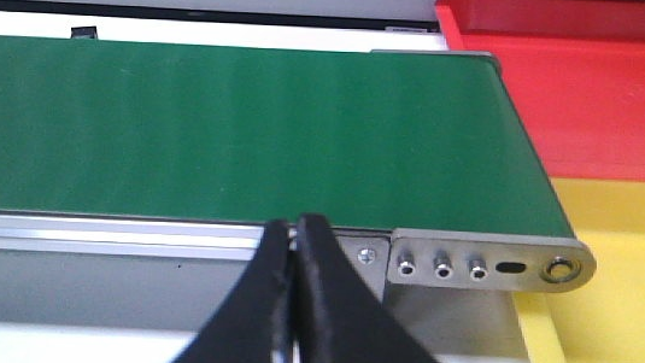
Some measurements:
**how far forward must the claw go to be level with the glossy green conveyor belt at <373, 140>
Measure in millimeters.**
168 mm in the pointing direction.

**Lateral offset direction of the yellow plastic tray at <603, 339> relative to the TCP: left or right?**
It's right for the yellow plastic tray at <603, 339>.

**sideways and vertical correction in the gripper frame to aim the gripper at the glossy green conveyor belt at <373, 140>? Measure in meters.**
It's 0.035 m to the right and 0.049 m down in the gripper's frame.

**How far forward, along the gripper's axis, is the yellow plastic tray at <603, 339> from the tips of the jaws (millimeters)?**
125 mm from the fingertips.

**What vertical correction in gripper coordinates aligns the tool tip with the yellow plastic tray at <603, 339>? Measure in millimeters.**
The up/down offset of the yellow plastic tray at <603, 339> from the tool axis, in gripper coordinates, is 130 mm down.

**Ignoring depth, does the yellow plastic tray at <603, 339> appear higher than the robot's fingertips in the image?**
No.

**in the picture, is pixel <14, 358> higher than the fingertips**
No.

